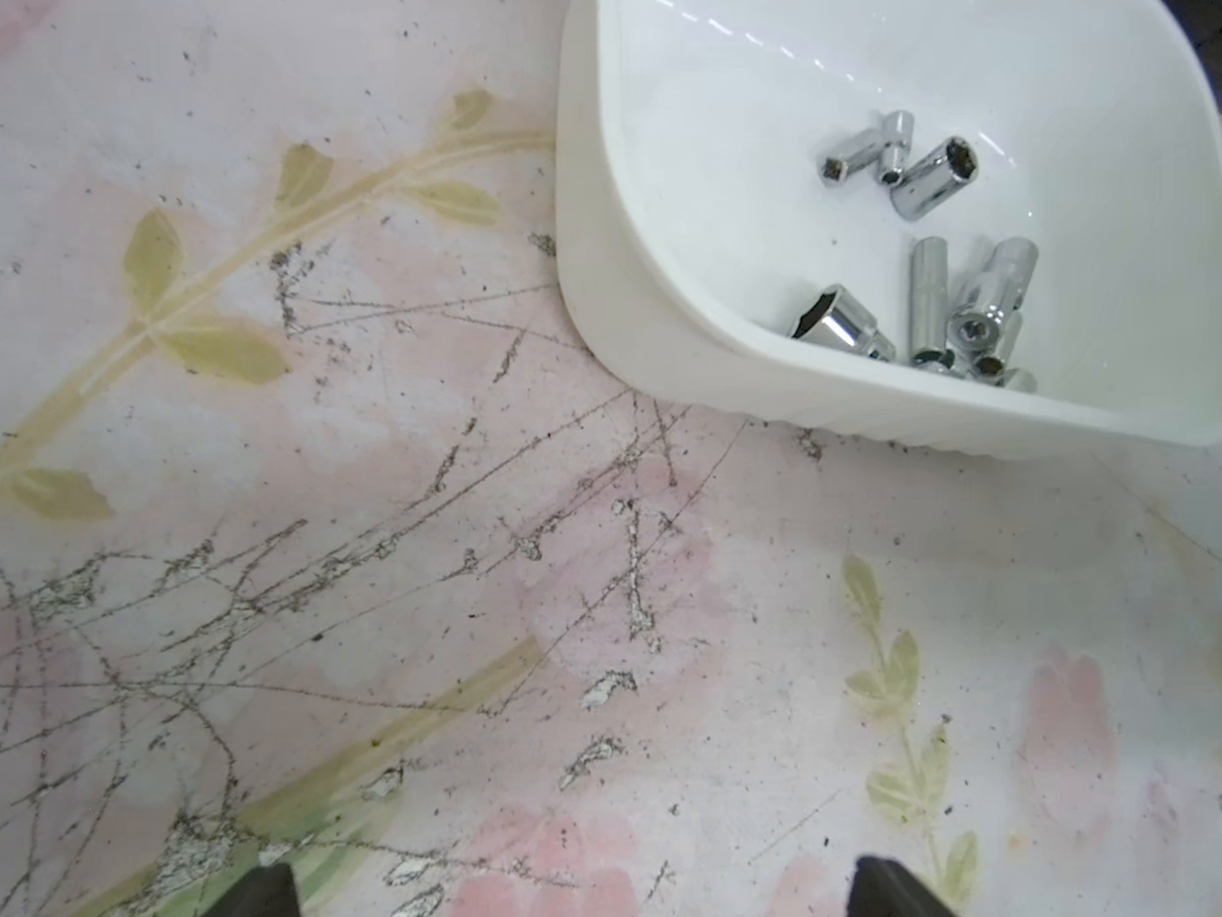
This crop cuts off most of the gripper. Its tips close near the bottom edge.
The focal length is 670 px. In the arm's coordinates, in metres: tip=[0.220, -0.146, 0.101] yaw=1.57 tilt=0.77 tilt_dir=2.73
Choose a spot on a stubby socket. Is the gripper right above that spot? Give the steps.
Stubby socket: pixel (838, 324)
Going straight down, the gripper lands at: (456, 804)
Error right in the picture ≈ 0.119 m
Error up in the picture ≈ 0.139 m
Picture right, in the arm's axes = (cos(yaw), sin(yaw)) = (cos(1.57), sin(1.57)) = (0.001, 1.000)
Picture up, in the arm's axes = (-sin(yaw), cos(yaw)) = (-1.000, 0.001)
Move = error right × picture right + error up × picture up = 0.119 × (0.001, 1.000) + 0.139 × (-1.000, 0.001) = (-0.139, 0.119) m
Target = tip + move = (0.220, -0.146) + (-0.139, 0.119) = (0.081, -0.027) m
Distance to move = √((-0.139)² + 0.119²) = 0.183 m
Lined up (within 0.02 m)? 0.183 ≥ 0.02, so no
